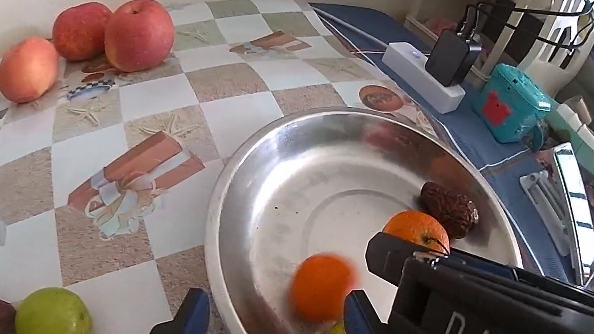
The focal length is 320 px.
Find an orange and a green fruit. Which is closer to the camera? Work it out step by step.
Orange: pixel (323, 280), depth ~ 16.3 cm
Green fruit: pixel (53, 321), depth ~ 12.6 cm
Compare the depths: 12.6 < 16.3
Closer: green fruit
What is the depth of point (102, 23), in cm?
26.7
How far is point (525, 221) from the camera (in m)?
0.258
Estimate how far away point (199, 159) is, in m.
0.229
